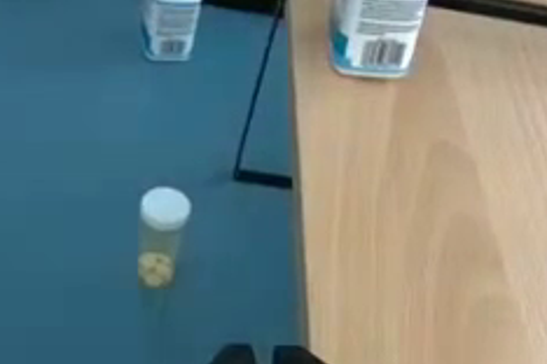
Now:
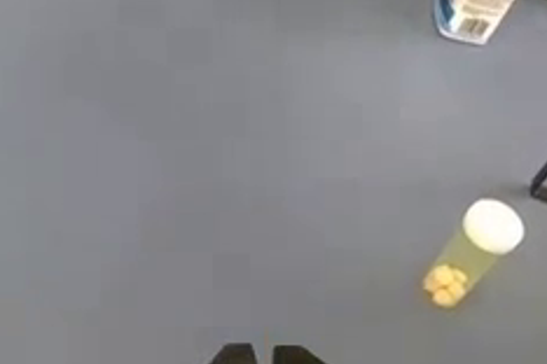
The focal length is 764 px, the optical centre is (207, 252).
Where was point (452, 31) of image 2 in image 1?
[155, 54]
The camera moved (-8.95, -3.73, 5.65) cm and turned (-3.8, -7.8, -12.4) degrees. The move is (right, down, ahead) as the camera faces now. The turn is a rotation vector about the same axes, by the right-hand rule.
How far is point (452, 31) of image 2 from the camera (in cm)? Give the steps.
Match in image 1: (155, 54)
Lens distortion: small
Without the rotation = (155, 54) rotated by (3.8, 7.8, 12.4) degrees = (309, 3)
Shift in x = 309 − 452 = -143 px
Pixels from centre = 309 − 207 = 102 px
Depth = (focal length × move right − pixels from centre × move ahead) ÷ shift = (764 × (-8.95) − 102 × 5.65) ÷ (-143) = (-6837.8 − 576.3) ÷ (-143) = -7414.1 ÷ (-143) = 51.8 cm
